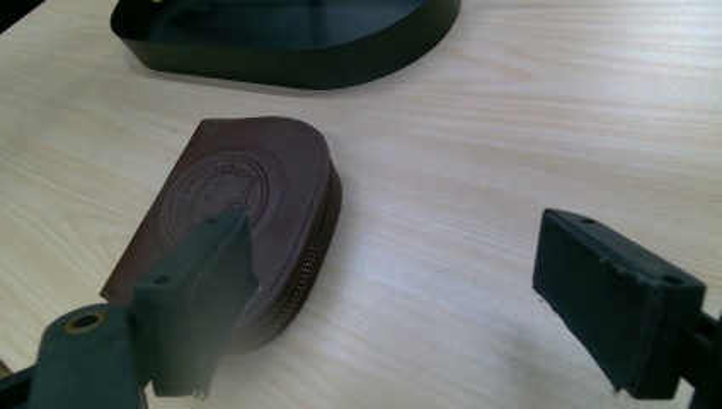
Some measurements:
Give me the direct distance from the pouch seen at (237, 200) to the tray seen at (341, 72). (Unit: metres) They're about 0.102 metres apart.
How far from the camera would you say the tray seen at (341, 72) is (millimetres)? Depth: 216 millimetres.
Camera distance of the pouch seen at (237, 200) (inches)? Somewhere near 6.4 inches.
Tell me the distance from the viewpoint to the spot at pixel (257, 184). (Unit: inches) Approximately 6.5 inches.
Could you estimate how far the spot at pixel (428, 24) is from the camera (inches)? The camera is 8.3 inches from the spot at pixel (428, 24).
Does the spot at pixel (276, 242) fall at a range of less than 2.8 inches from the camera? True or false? False
